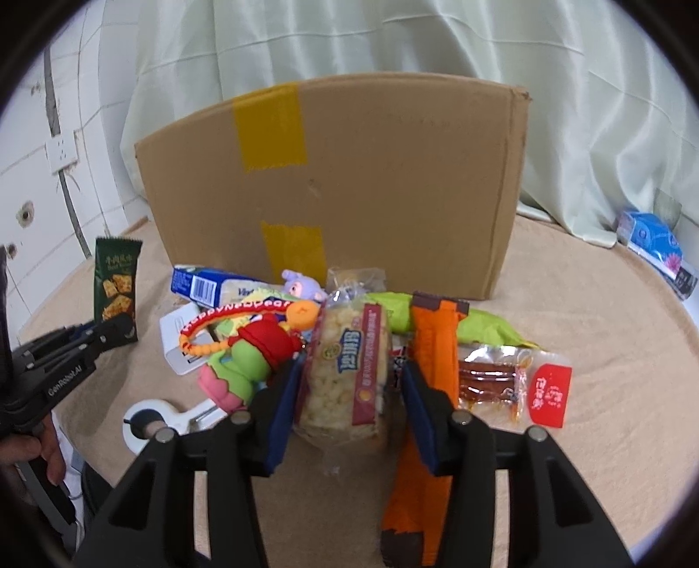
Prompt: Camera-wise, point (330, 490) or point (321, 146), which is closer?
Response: Point (330, 490)

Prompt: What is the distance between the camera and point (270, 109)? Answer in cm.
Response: 13.5cm

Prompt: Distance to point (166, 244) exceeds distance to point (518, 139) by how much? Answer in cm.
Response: 12.1cm

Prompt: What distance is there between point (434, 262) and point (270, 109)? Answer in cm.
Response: 15.5cm

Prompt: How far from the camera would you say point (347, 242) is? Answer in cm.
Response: 19.1cm

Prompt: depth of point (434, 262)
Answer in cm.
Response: 18.5cm

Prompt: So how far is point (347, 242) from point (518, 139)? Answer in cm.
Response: 13.8cm

